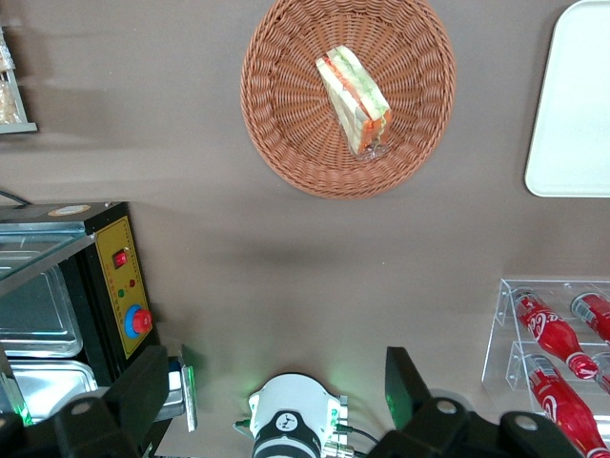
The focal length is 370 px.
Q1. Can you tell how far the spot at (54, 322) is from the camera? Answer in meters.
A1. 0.618m

Q2. At what distance from the camera does the spot at (428, 224) appear? Answer in meters.
A2. 0.615m

Q3. How far away from the viewer does the spot at (81, 105) sit? Answer in meters.
A3. 0.594m

Q4. what depth is the spot at (218, 134) at
Answer in meters.
A4. 0.592m

